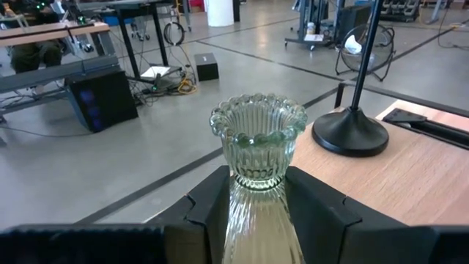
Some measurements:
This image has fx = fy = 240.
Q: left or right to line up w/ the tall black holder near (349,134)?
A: Relative to my fingers, the tall black holder near (349,134) is on my right.
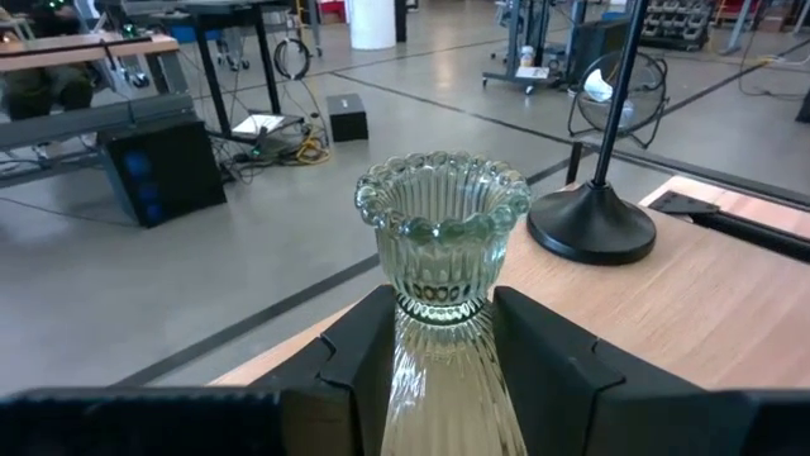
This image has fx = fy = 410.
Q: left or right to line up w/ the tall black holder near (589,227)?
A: Relative to my fingers, the tall black holder near (589,227) is on my right.
